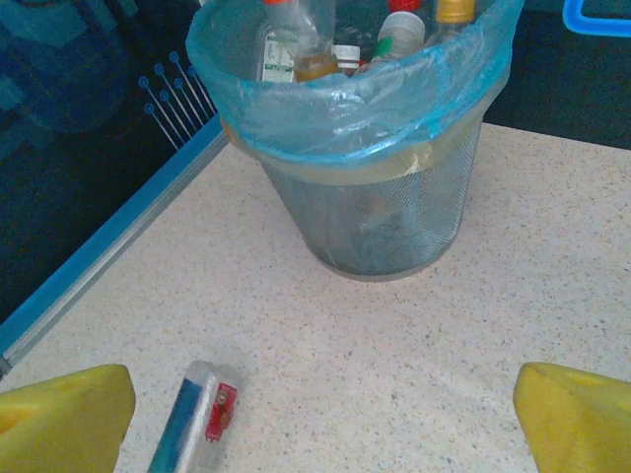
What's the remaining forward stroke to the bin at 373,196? 25 cm forward.
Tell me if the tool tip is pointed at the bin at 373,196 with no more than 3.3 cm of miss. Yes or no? no
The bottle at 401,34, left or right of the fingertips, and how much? For the bottle at 401,34: 7 cm to the right.
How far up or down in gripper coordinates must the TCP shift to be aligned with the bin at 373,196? For the arm to point straight at the bin at 373,196, its up/down shift in the gripper's frame is 4 cm down.
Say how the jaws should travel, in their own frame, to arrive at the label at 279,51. Measured from the fingertips in the tool frame, the label at 279,51 lies 4 cm to the left, 7 cm up and 33 cm forward.
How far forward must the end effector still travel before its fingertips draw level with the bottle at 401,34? 32 cm or so.
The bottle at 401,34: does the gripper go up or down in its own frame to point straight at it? In the end effector's frame, pointing straight at the bottle at 401,34 requires the gripper to move up.
